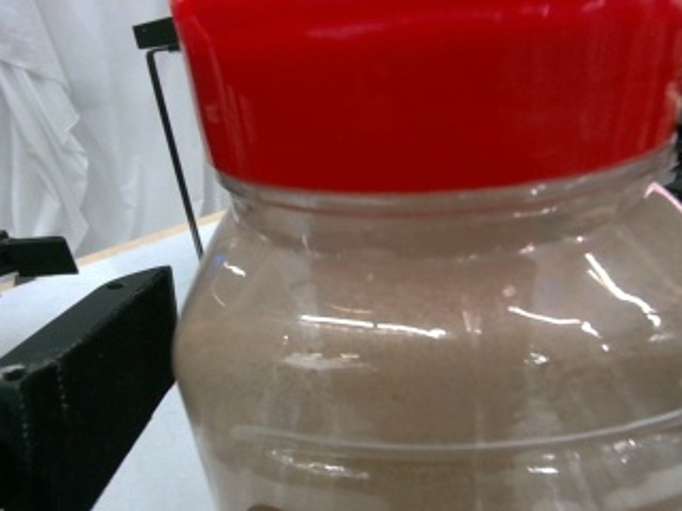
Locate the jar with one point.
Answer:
(474, 352)

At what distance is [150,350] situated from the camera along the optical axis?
0.081 metres

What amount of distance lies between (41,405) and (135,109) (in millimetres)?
1852

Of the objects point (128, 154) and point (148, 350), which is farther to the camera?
point (128, 154)

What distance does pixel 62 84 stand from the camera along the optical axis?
4.924ft

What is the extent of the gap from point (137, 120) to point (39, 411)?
6.076 feet

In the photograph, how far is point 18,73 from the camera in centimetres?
141.3

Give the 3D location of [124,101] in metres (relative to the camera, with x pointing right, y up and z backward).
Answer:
(-0.762, 0.546, -1.659)

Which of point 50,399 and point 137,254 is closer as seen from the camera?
point 50,399

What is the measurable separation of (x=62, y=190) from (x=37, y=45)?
43.7 centimetres

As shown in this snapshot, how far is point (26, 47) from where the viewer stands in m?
1.410

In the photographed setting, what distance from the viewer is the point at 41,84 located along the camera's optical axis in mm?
1455

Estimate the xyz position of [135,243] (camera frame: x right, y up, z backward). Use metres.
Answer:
(-0.241, 0.014, -0.553)

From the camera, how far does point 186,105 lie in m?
1.757

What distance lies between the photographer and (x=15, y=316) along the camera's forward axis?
426 millimetres

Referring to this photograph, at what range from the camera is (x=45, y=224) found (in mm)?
1535

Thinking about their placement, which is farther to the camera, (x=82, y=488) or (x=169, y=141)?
(x=169, y=141)

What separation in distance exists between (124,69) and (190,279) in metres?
1.494
